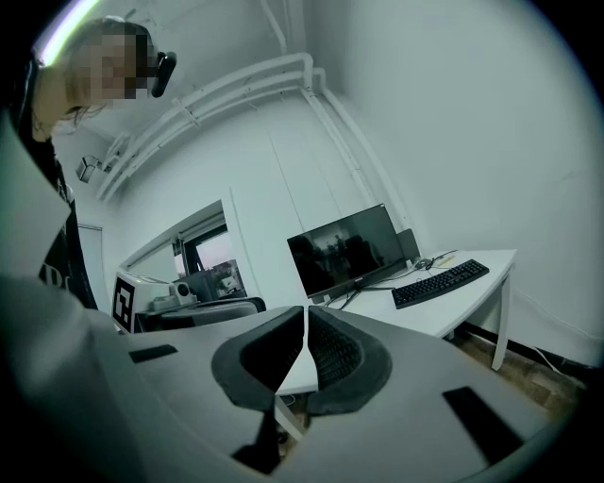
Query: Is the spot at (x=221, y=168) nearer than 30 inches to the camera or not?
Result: No
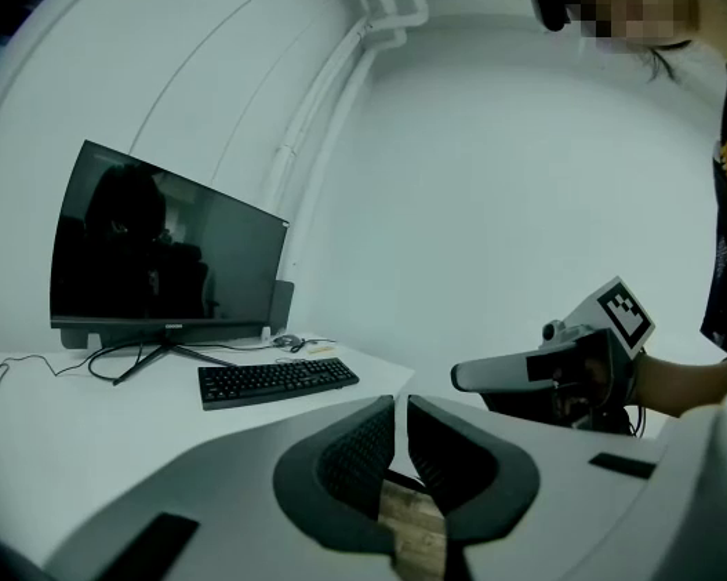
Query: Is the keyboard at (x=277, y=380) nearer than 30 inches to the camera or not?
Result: Yes
